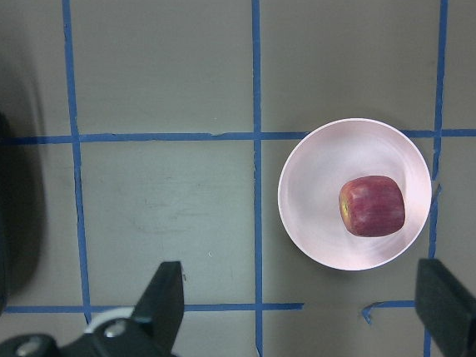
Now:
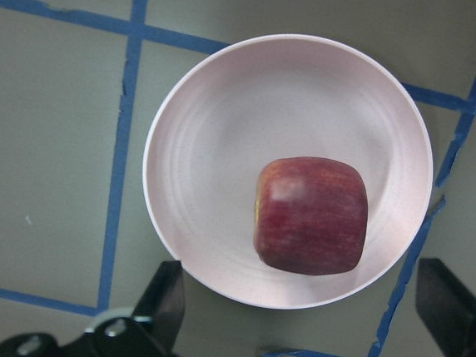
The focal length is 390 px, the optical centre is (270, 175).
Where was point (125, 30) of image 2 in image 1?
[251, 137]
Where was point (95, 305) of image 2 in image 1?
[254, 301]
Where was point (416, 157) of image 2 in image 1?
[417, 165]
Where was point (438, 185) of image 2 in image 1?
[434, 179]
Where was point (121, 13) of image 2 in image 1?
[248, 129]
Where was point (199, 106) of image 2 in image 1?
[298, 166]
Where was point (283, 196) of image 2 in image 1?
[359, 195]
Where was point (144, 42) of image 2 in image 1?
[262, 141]
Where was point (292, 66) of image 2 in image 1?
[341, 135]
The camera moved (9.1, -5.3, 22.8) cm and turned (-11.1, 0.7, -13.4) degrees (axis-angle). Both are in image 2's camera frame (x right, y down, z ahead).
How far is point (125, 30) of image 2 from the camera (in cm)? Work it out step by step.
Match in image 1: (251, 137)
Lens distortion: small
Without the rotation = (251, 137) rotated by (11.1, -0.7, 13.4) degrees = (264, 55)
Shift in x = 264 - 125 = 139 px
Pixels from centre = 264 - 270 = -6 px
Depth = (focal length * move right - pixels from centre * move ahead) / shift = (390 * 9.1 - (-6) * 22.8) / 139 = (3549 - (-136.8)) / 139 = 3685.8 / 139 = 26.5 cm
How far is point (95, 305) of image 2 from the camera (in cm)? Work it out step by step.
Match in image 1: (254, 301)
Lens distortion: small
Without the rotation = (254, 301) rotated by (11.1, -0.7, 13.4) degrees = (231, 215)
Shift in x = 231 - 95 = 136 px
Pixels from centre = 231 - 270 = -39 px
Depth = (focal length * move right - pixels from centre * move ahead) / shift = (390 * 9.1 - (-39) * 22.8) / 136 = (3549 - (-889.2)) / 136 = 4438.2 / 136 = 32.6 cm
